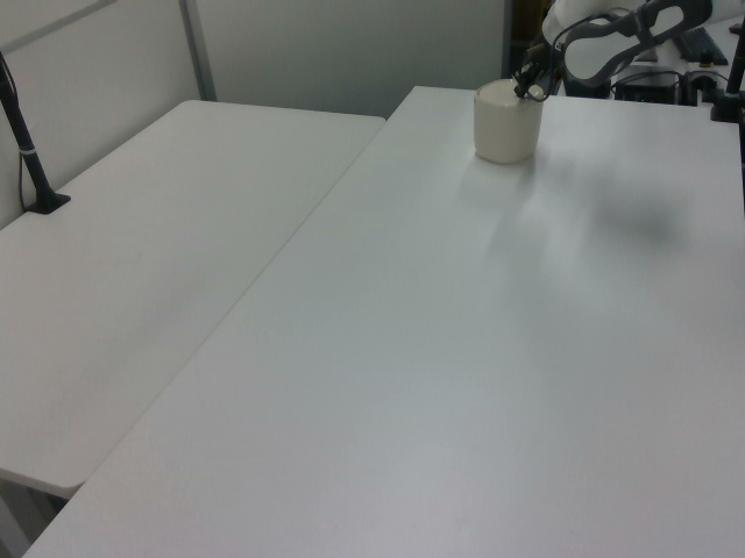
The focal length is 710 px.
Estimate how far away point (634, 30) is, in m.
1.076
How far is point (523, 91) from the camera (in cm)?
145.9
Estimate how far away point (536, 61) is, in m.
1.348
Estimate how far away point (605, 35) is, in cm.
111.3
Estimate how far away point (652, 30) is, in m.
1.059
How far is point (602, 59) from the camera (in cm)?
113.2
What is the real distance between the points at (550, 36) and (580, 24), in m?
0.064
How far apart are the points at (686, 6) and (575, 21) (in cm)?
24.7
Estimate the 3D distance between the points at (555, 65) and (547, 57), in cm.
2.7
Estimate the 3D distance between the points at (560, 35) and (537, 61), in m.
0.087
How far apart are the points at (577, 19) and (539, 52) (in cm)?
11.7
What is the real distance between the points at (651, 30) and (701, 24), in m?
0.068
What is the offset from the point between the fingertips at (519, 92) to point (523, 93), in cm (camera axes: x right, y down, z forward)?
0.4, 0.7, -1.6
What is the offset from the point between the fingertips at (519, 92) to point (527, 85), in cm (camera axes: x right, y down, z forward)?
0.6, -0.1, -5.1
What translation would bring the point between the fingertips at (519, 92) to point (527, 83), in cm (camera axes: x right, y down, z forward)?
0.5, -0.4, -5.5
